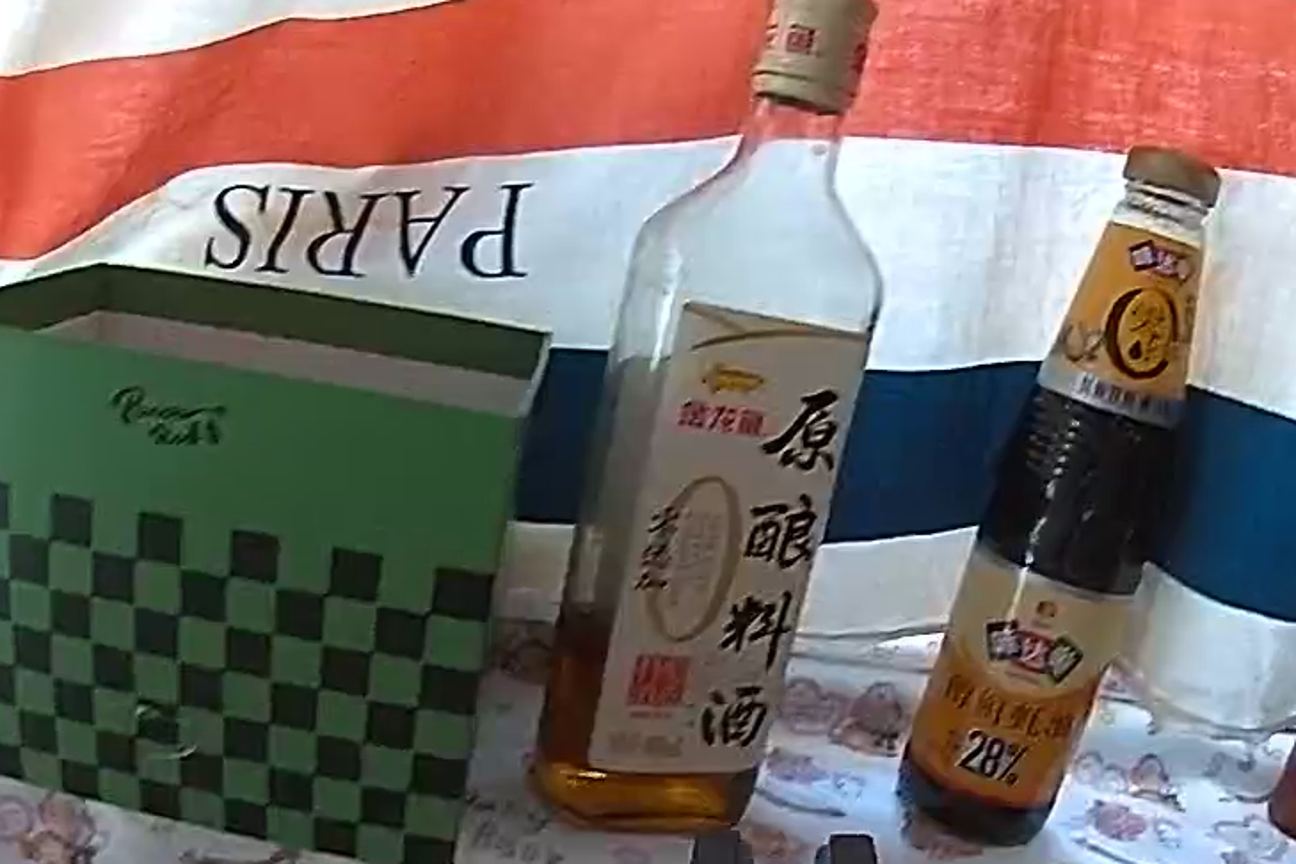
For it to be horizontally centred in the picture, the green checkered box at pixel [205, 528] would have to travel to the right.
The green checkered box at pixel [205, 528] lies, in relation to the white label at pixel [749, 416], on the left side of it in the image.
